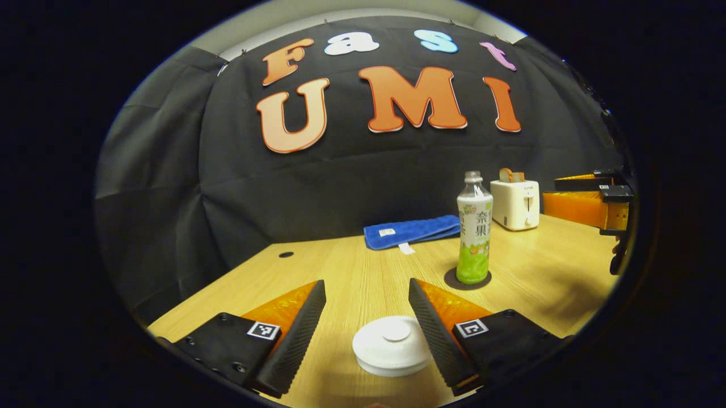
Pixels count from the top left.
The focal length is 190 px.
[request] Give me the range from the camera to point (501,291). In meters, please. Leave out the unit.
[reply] 0.211
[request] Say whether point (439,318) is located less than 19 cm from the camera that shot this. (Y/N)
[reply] Y
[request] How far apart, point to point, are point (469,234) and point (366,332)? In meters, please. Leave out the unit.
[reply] 0.217
